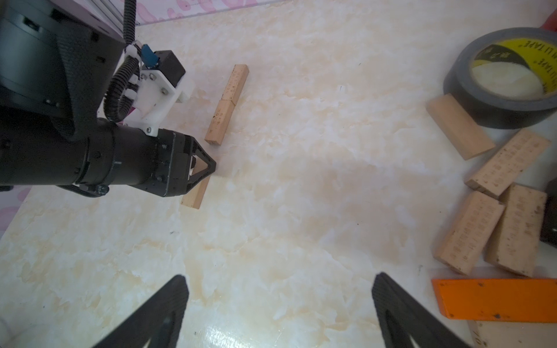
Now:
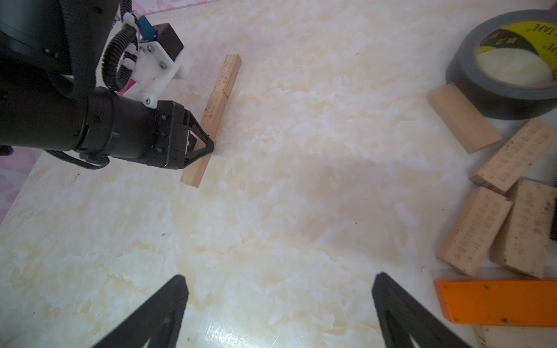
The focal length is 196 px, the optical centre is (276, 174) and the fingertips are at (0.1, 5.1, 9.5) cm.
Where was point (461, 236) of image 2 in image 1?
[457, 237]
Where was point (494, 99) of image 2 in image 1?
[488, 110]
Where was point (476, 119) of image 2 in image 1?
[472, 128]
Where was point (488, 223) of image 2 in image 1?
[482, 225]
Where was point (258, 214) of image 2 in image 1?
[263, 214]
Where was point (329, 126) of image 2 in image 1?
[333, 132]
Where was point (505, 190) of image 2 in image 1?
[498, 195]
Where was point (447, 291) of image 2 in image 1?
[444, 289]
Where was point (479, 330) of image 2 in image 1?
[473, 325]
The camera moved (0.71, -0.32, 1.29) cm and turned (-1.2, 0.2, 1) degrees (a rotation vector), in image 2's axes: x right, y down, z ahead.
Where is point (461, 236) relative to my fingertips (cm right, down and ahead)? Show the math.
Match in image 1: (457, 237)
Lens distortion: small
Without the rotation = (457, 237) rotated by (1.2, -0.2, -1) degrees = (456, 229)
Disparity in y = 229 - 236 = -7 px, too small to triangulate
Estimated depth ~ 17.8 cm
Right of the camera ~ 16.9 cm
Down from the camera ~ 5.3 cm
From the fingertips = (right, down, depth) - fingertips = (16.9, 5.3, 17.8) - (0.1, 5.1, 9.5) = (16.8, 0.2, 8.3) cm
Between the fingers? no
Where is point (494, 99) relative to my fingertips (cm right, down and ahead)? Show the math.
Match in image 1: (488, 110)
Lens distortion: small
Without the rotation = (488, 110) rotated by (1.2, -0.2, -1) degrees = (487, 102)
Disparity in x = 487 - 494 = -7 px, too small to triangulate
Estimated depth ~ 19.6 cm
Right of the camera ~ 22.0 cm
Down from the camera ~ -7.0 cm
From the fingertips = (right, down, depth) - fingertips = (22.0, -7.0, 19.6) - (0.1, 5.1, 9.5) = (21.9, -12.1, 10.1) cm
Between the fingers? no
